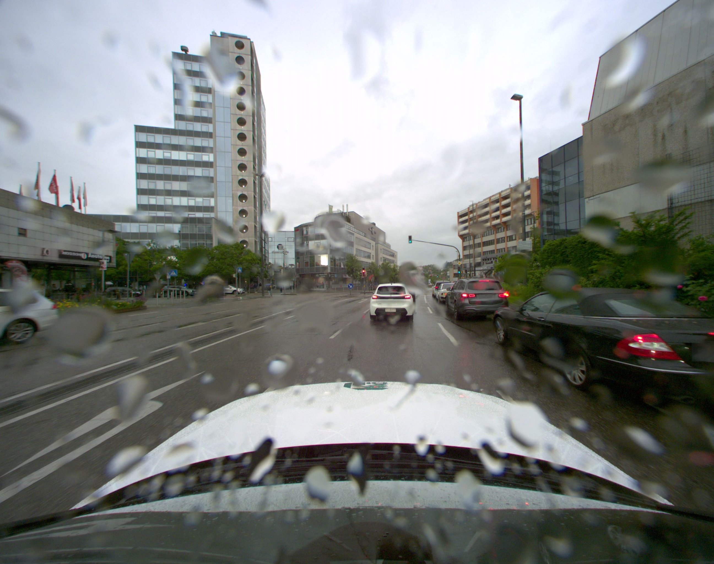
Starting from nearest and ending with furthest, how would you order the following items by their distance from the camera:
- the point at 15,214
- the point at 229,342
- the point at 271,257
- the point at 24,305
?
the point at 229,342 < the point at 24,305 < the point at 15,214 < the point at 271,257

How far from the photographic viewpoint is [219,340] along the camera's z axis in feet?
22.6

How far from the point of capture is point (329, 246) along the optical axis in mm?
64022

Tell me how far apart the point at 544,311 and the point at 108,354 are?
8768mm

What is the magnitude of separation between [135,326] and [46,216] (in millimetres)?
21711

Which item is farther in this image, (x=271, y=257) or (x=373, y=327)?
(x=271, y=257)

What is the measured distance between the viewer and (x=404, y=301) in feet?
32.7

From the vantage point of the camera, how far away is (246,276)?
52.6m

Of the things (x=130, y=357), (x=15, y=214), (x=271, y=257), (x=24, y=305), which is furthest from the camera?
(x=271, y=257)

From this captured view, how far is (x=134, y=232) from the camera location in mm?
56419

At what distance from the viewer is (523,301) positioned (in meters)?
5.70

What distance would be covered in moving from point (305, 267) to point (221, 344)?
60982mm

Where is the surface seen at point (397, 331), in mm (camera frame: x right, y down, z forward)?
(1102, 1532, 8181)

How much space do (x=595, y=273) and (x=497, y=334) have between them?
5.64 m

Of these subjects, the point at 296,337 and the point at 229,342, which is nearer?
the point at 229,342

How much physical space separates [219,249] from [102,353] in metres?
53.3

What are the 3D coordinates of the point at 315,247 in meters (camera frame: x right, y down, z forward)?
(-11.30, -7.92, 65.03)

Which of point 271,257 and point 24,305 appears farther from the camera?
point 271,257

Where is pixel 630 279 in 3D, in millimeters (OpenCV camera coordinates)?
(7686, -12, 7636)

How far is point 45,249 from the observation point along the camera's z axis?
68.3 feet

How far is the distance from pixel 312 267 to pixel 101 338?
58.3m

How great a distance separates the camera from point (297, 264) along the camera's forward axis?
2705 inches

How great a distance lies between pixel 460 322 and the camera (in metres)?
9.73
